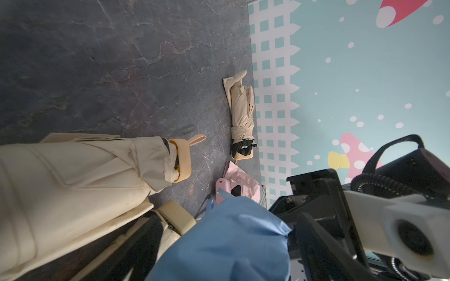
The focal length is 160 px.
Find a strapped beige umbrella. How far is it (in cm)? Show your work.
Location: (239, 94)
Edges: (237, 74), (246, 157)
Size in the image = √((246 - 237)² + (157 - 74)²) = 83 px
True size ≈ 19.9 cm
Depth = focal length · true size / size in the image = 160 · 19.9 / 83 = 38.4 cm
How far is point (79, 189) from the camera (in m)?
0.102
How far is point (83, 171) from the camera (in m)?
0.106
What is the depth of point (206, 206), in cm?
31.9
